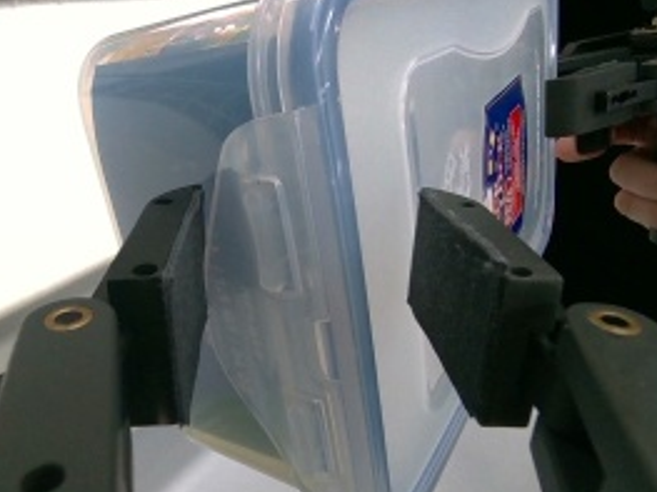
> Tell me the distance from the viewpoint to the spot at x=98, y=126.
16.4 centimeters
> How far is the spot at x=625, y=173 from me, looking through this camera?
29.1 centimeters
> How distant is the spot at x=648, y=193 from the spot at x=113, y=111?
25.5 centimeters
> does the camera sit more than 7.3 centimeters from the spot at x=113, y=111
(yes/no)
Yes
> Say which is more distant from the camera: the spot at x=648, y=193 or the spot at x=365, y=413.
The spot at x=648, y=193
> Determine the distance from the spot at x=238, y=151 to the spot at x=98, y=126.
7.8 centimeters
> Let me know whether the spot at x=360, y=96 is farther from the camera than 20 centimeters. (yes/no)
No
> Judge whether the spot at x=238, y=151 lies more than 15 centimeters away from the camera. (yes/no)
No
